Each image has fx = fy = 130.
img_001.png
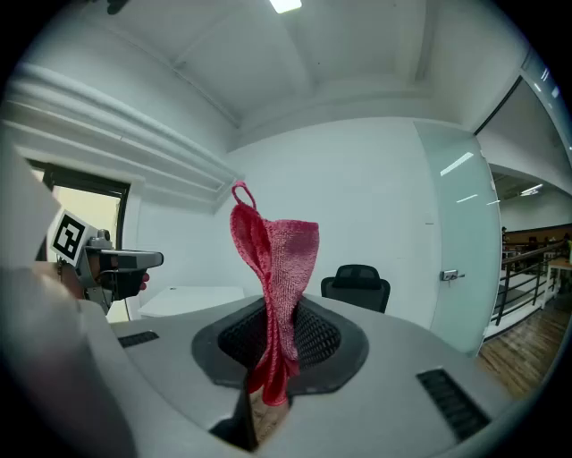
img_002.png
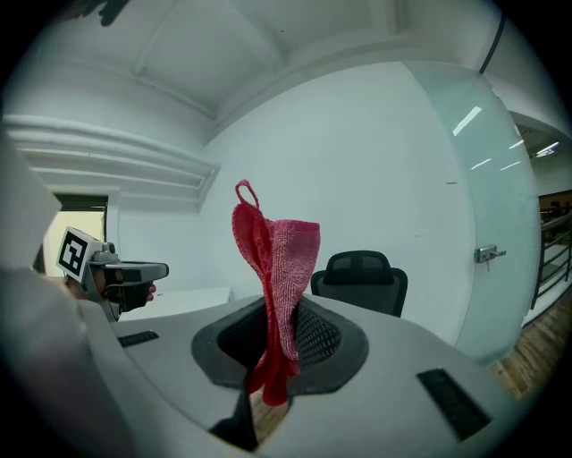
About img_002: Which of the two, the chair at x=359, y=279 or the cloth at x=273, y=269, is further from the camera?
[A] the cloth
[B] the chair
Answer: [B] the chair
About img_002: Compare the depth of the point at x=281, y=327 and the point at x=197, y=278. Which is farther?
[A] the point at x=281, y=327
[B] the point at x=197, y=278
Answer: [B] the point at x=197, y=278
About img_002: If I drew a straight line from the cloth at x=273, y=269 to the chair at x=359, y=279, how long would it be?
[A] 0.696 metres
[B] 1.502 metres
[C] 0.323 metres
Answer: [A] 0.696 metres
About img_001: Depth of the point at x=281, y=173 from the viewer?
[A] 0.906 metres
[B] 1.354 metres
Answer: [B] 1.354 metres
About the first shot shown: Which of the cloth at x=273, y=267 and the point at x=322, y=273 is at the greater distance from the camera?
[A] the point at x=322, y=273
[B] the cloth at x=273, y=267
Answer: [A] the point at x=322, y=273
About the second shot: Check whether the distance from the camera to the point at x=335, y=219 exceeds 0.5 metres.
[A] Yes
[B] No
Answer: [A] Yes
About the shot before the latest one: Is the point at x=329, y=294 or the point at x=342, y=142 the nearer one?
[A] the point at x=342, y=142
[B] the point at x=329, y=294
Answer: [B] the point at x=329, y=294
